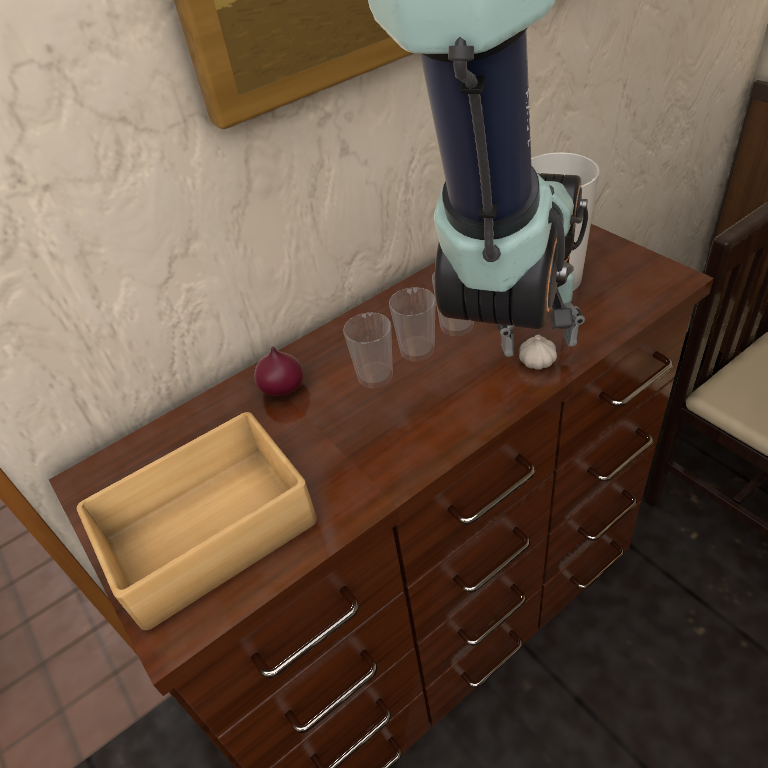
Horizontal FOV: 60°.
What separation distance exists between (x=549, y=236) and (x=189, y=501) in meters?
0.602

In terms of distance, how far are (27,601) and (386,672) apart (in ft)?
4.036

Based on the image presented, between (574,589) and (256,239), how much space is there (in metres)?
1.126

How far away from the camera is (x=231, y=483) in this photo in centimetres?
90.3

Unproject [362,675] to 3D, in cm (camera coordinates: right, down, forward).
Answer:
(-3.5, 47.6, 108.7)

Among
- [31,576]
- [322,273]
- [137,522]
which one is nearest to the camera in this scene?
[137,522]

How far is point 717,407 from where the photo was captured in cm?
148.9

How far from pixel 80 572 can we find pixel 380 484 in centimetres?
56.9

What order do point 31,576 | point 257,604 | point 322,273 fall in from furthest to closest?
point 31,576
point 322,273
point 257,604

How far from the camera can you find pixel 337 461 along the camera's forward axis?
91.9cm

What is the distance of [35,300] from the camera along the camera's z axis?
0.829 metres

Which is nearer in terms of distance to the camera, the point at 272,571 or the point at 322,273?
the point at 272,571

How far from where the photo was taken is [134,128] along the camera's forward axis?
0.798 meters

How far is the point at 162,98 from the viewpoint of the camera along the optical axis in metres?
0.800

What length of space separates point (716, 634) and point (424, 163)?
128.9cm

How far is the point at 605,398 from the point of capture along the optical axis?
1.091 m

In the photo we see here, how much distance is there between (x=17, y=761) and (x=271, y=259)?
1.378 m

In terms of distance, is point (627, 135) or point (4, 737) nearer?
point (627, 135)

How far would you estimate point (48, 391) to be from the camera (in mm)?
903

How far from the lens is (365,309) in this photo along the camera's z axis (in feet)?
3.787

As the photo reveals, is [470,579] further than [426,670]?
No

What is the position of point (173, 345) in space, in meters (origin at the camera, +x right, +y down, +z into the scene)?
(-0.313, -0.057, 0.989)

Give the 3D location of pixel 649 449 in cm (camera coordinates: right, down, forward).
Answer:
(55.8, 13.8, 140.0)
